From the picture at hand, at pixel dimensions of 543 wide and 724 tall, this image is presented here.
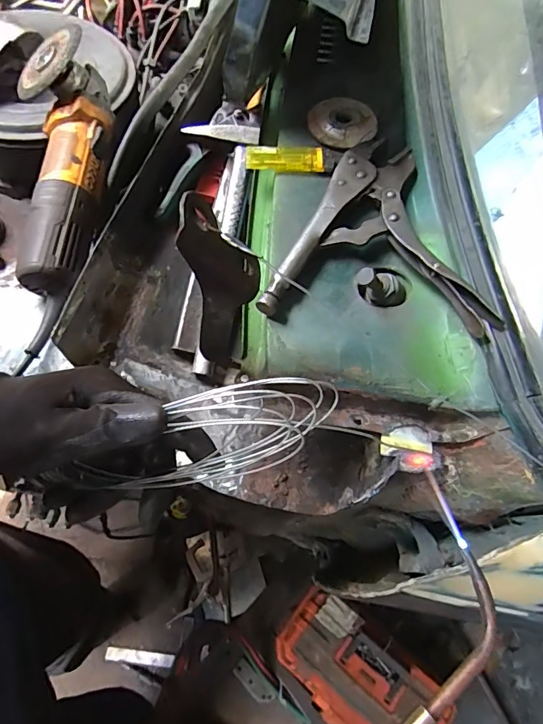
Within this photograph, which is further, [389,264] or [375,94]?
[375,94]

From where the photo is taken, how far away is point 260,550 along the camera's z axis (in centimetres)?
125.9

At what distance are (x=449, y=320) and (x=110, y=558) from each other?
47.19 inches

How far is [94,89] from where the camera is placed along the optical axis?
47.4 cm

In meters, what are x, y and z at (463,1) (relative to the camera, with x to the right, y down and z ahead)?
(0.199, -0.374, 0.459)

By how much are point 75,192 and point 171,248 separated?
105 millimetres

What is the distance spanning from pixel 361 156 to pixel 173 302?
0.235 meters

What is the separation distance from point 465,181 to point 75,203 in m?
0.354

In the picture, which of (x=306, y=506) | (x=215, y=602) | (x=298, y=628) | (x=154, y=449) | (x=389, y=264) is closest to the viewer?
(x=154, y=449)

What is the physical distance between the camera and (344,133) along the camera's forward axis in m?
0.422

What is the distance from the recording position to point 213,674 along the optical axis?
1108 millimetres

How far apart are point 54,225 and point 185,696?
44.45 inches

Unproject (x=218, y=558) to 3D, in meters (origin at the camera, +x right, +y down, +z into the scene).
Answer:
(-0.150, 0.557, 1.258)

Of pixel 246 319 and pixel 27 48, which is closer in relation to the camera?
pixel 246 319

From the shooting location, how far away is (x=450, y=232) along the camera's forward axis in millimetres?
364

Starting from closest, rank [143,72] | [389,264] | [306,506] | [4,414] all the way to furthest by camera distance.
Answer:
[4,414] → [389,264] → [306,506] → [143,72]

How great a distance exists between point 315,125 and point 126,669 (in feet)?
4.271

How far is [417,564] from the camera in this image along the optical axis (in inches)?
15.22

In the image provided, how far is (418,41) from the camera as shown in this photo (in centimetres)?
47.1

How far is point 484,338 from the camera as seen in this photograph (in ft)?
1.058

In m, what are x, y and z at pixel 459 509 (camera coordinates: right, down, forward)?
(0.144, 0.113, 0.339)

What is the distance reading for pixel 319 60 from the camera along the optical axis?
18.97 inches

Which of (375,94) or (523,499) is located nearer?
(523,499)
